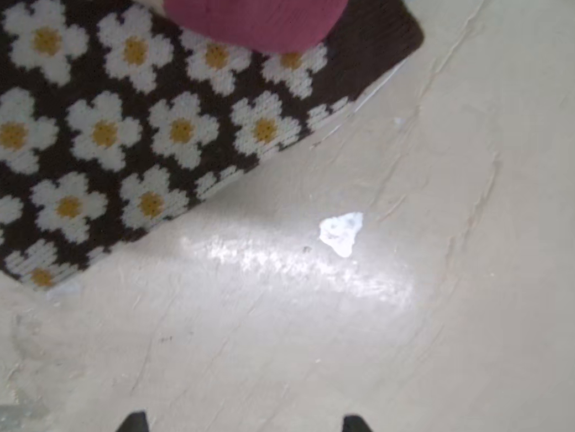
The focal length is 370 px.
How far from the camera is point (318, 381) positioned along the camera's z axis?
0.536 feet

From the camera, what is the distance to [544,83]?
0.442 feet

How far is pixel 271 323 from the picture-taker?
0.15 m

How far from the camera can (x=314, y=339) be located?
155 millimetres

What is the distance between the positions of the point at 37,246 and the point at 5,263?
0.42 inches

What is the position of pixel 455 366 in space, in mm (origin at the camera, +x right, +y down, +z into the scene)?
(75, 64, 175)

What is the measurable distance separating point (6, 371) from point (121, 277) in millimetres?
61

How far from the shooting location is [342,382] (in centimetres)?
16.6

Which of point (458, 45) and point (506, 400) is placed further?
point (506, 400)

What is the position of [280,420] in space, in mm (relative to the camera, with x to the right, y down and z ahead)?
(-4, 87, 167)

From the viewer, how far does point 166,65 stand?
10.2 centimetres

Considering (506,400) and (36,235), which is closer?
(36,235)

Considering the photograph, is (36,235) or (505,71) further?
(505,71)

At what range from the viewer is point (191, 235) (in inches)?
5.09

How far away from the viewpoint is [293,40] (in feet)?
0.33

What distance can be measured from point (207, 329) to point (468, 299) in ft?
0.36

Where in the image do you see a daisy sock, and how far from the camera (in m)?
(30, 132), 0.094 m

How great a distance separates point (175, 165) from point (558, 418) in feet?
0.73
